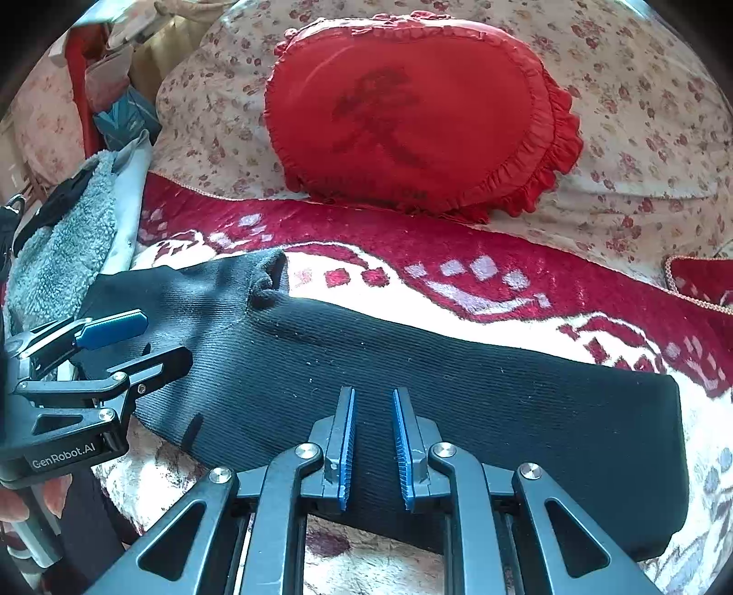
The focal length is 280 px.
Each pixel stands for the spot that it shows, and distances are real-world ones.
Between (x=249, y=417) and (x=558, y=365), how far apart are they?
179 mm

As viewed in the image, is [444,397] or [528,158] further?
[528,158]

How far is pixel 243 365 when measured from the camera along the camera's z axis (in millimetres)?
160

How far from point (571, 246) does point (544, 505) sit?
0.373m

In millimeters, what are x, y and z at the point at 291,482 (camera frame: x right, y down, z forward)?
(-21, 42, 65)

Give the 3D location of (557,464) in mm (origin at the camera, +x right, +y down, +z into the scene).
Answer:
(95, 70, 105)

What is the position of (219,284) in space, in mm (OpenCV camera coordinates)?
(-120, -32, 203)

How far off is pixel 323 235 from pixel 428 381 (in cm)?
19.1

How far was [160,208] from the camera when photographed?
1.233 ft

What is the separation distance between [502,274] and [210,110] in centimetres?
67.3

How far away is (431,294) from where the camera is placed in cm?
20.9

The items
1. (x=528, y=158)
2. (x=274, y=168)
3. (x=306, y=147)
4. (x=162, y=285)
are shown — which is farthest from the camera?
(x=274, y=168)

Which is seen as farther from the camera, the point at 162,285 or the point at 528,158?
the point at 528,158

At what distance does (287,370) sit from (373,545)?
0.111 metres

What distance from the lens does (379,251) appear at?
247 mm

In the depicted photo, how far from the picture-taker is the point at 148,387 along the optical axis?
0.104m

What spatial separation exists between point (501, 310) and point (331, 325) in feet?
0.403

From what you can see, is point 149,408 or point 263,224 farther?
point 263,224

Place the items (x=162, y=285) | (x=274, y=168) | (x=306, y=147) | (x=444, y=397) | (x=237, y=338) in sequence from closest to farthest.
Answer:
(x=444, y=397) < (x=237, y=338) < (x=162, y=285) < (x=306, y=147) < (x=274, y=168)

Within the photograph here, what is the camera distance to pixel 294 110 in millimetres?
278

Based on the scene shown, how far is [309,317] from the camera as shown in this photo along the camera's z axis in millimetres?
172

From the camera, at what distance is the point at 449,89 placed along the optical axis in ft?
0.700

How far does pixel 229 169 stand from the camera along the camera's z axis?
18.28 inches
